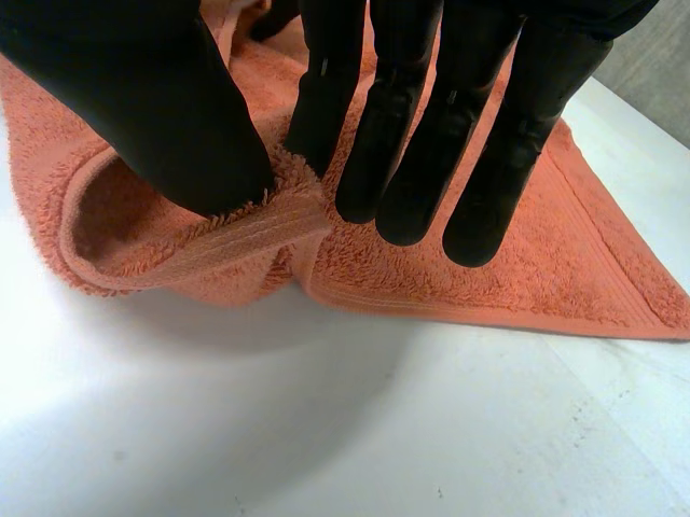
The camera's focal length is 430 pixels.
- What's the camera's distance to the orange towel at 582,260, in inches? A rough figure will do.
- About 10 in
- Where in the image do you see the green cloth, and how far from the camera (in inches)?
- Green cloth not found
